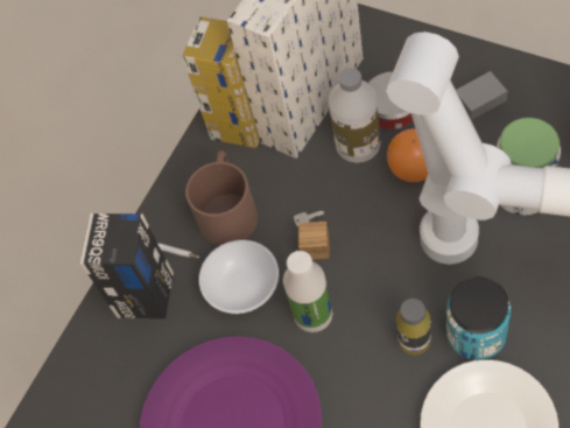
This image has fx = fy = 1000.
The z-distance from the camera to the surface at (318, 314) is 1.3 metres.
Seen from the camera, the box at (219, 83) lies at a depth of 1.4 metres.
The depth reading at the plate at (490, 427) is 1.2 metres.
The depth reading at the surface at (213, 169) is 1.4 metres.
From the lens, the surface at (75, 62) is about 2.7 metres away.
